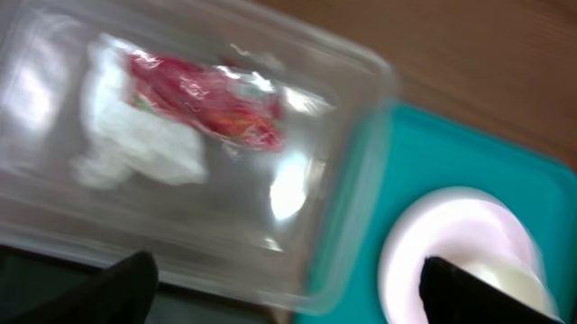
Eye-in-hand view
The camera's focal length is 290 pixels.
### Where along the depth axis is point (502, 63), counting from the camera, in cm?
approximately 34.8 cm

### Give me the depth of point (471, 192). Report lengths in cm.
approximately 33.2 cm

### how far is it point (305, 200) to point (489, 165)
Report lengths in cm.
approximately 22.3 cm

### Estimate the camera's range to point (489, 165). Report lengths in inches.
approximately 13.3 in

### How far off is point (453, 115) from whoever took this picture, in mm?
approximately 335 mm

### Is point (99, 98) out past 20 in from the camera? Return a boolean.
false

